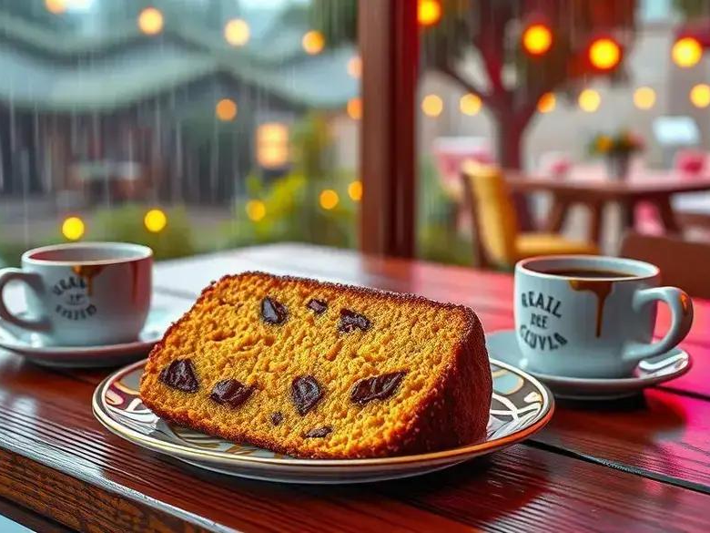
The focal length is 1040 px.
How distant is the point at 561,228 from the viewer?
5.13 meters

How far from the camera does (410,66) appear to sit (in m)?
2.34

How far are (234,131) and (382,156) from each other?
1338mm

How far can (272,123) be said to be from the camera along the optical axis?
12.2ft

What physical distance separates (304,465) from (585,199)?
13.7 ft

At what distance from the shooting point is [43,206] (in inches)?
121

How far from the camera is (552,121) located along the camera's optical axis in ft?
22.1

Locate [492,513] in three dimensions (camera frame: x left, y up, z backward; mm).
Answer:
(-79, -140, -590)

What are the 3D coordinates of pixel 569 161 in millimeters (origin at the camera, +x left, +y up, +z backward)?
(-1289, 629, -6236)

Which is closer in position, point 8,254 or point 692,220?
point 8,254

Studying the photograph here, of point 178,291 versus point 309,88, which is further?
point 309,88

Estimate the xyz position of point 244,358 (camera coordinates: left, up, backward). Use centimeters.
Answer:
(8, -6, -72)

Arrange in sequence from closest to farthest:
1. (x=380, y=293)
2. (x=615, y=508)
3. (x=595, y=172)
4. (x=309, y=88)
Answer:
(x=615, y=508) → (x=380, y=293) → (x=309, y=88) → (x=595, y=172)

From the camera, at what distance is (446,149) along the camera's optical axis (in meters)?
6.74

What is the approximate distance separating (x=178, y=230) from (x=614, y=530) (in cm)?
282

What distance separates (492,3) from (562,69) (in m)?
0.54

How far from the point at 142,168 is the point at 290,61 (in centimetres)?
74

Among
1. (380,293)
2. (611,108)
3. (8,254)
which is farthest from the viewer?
(611,108)

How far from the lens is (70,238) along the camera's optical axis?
310 centimetres

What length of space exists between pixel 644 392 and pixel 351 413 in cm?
32

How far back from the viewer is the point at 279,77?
3.72m

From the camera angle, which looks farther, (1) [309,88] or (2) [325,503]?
(1) [309,88]

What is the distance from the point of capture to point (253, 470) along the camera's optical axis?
609mm
